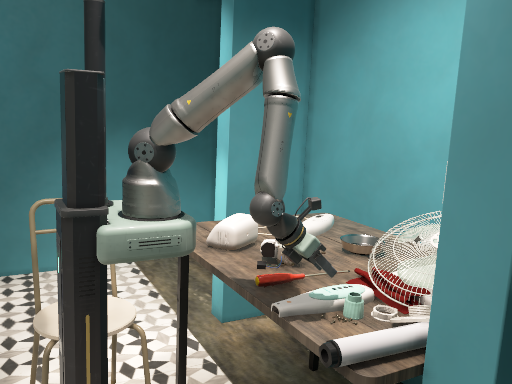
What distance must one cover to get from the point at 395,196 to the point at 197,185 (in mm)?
2022

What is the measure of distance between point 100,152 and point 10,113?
8.054 feet

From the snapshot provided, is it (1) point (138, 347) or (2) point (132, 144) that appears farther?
(1) point (138, 347)

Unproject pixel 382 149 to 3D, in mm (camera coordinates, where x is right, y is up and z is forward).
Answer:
(599, 201, 2225)

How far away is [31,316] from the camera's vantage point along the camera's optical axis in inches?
104.97

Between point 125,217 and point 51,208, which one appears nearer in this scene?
point 125,217

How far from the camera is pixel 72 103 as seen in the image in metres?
1.007

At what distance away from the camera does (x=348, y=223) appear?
2015 mm

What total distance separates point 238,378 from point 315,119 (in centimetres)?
143.5

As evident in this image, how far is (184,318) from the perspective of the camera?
1.849 m

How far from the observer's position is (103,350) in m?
1.124

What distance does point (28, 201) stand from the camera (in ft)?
10.664

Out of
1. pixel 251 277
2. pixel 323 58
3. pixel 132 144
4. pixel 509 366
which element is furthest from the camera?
pixel 323 58

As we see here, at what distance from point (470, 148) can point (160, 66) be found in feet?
10.134

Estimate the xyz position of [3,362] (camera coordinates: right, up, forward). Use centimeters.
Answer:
(-117.4, -79.3, 218.4)

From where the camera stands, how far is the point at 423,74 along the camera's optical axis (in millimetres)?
1997

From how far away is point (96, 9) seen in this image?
1.164 m

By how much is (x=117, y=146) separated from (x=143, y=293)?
44.08 inches

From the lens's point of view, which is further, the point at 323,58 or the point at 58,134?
the point at 58,134

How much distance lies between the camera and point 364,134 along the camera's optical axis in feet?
7.639

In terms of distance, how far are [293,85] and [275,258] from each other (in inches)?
25.18

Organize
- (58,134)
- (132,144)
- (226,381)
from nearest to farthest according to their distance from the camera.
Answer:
(132,144), (226,381), (58,134)

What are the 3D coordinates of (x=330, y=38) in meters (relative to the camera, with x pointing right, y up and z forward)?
(0.401, 0.827, 2.530)
